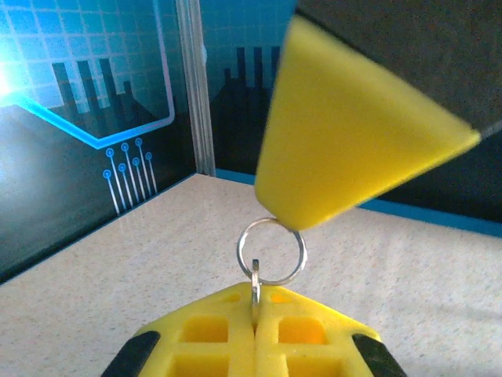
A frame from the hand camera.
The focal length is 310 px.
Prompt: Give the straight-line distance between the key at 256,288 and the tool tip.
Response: approx 1.1 centimetres

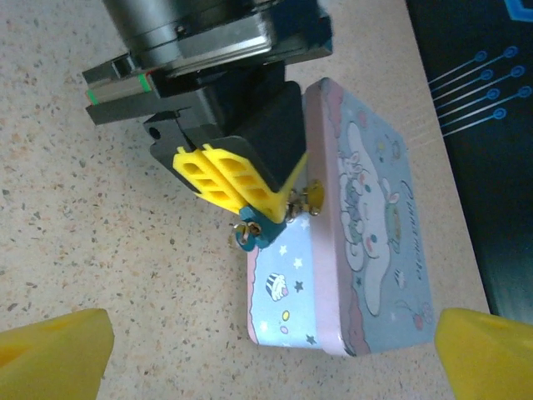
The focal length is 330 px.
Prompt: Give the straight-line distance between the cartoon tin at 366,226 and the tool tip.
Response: approx 14.2 centimetres

